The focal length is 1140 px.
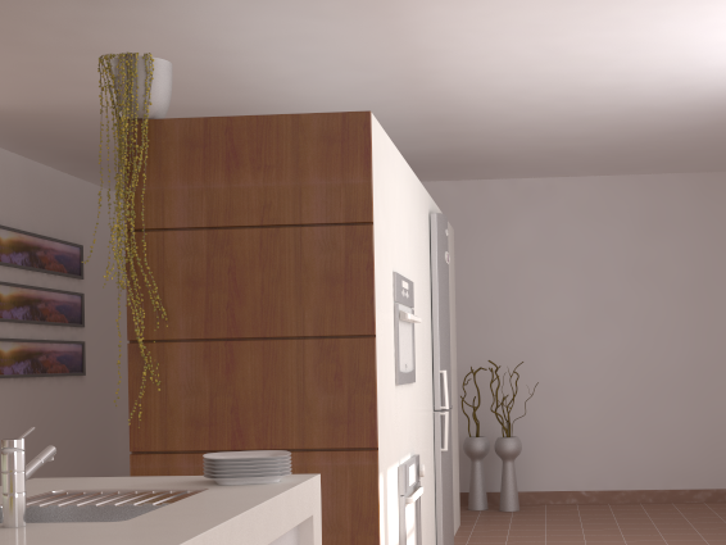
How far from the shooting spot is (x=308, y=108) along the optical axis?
6.31m

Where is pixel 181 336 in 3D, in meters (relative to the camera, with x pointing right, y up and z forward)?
(-0.65, -0.23, 4.15)

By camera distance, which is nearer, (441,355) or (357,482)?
(357,482)

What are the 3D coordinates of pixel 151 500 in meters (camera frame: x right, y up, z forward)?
(-0.49, -0.53, 2.67)

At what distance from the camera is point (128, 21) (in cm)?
475

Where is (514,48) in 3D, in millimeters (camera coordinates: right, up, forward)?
(682, 1000, 5125)

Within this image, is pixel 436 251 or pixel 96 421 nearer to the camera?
pixel 436 251

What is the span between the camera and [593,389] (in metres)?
8.50

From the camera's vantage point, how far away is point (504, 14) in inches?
183

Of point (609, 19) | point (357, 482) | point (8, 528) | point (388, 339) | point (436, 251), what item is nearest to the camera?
point (8, 528)

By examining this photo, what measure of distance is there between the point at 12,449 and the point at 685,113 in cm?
506

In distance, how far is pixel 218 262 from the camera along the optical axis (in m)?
4.15

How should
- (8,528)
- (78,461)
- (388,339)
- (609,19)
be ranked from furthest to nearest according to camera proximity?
(78,461), (609,19), (388,339), (8,528)

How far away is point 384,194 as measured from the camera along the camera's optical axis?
172 inches

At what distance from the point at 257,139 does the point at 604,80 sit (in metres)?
2.26

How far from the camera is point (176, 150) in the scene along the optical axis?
4203 millimetres

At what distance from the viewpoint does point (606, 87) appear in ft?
19.2

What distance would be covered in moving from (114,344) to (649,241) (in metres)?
4.22

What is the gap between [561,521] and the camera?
7.56 meters

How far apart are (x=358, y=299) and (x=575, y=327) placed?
15.7 feet

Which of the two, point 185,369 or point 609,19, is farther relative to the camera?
point 609,19

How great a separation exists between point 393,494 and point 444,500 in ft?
5.54

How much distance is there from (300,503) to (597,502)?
19.6ft
